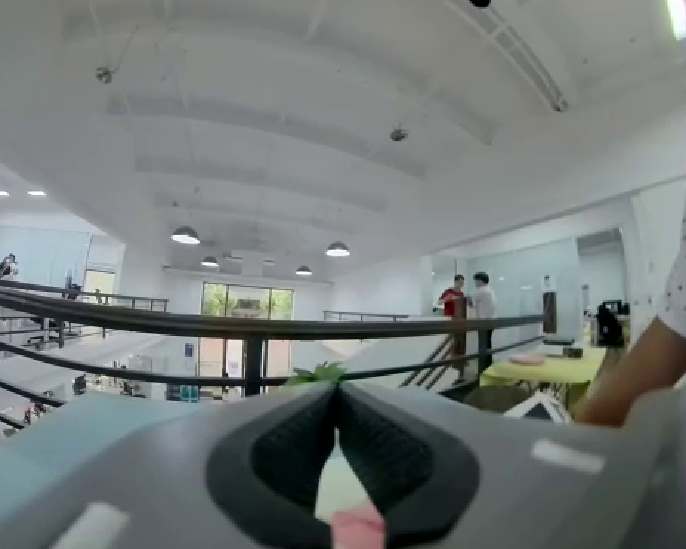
Tell me the distance from the viewpoint to pixel (442, 265). Round it.
17 ft
Tell me the distance from the viewpoint to pixel (414, 352). Round it.
9 ft
Tell me the distance from the viewpoint to pixel (277, 246). Round it.
21 ft
Tell me the distance from the viewpoint to pixel (336, 305). Round it.
23 ft
